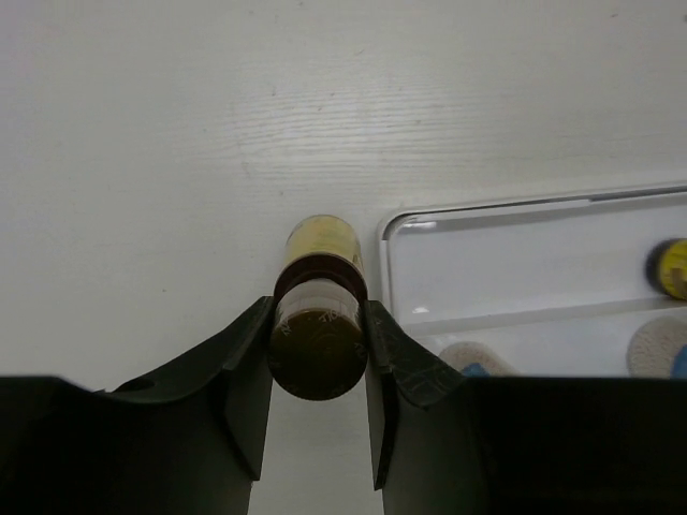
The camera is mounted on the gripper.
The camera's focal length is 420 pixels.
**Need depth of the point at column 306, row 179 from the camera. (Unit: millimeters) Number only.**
314

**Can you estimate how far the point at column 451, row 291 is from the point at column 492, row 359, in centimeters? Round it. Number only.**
6

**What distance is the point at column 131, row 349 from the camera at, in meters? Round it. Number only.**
0.32

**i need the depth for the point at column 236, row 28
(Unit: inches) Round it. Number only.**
12

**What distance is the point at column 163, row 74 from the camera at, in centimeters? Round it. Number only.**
31

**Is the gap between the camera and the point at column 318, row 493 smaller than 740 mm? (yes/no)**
Yes

